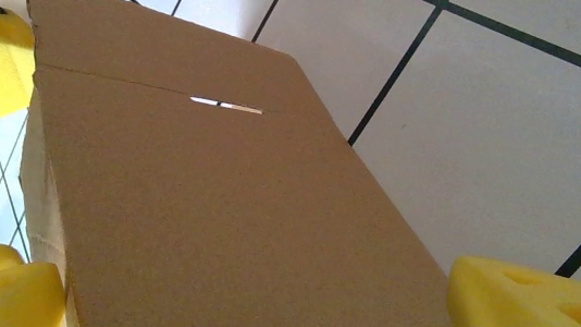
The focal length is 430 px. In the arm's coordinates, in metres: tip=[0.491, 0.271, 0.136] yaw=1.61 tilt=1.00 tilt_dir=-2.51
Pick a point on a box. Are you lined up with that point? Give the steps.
Box: at (233, 244)
Going straight down, the gripper lands at: (420, 270)
Gap right in the image ~ -0.021 m
Gap up in the image ~ 0.009 m
Image right, in the arm's axes = (cos(yaw), sin(yaw)) = (cos(1.61), sin(1.61)) = (-0.039, 0.999)
Image up, in the arm's axes = (-sin(yaw), cos(yaw)) = (-0.999, -0.039)
Move = gap right * image right + gap up * image up = -0.021 * (-0.039, 0.999) + 0.009 * (-0.999, -0.039) = (-0.008, -0.021) m
Target = tip + move = (0.491, 0.271) + (-0.008, -0.021) = (0.483, 0.250) m
Distance to move = sqrt((-0.008)**2 + (-0.021)**2) = 0.022 m
Lined up (within 0.02 m)? 0.022 >= 0.02, so no
